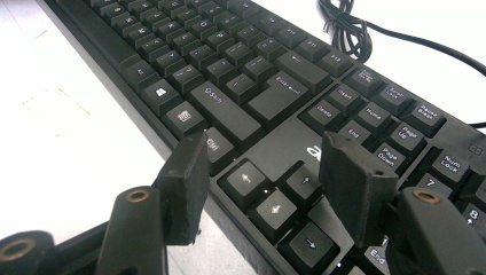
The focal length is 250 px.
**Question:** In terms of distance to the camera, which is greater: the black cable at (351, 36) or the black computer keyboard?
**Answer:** black cable

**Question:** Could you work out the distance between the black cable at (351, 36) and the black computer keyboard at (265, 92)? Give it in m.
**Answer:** 0.109

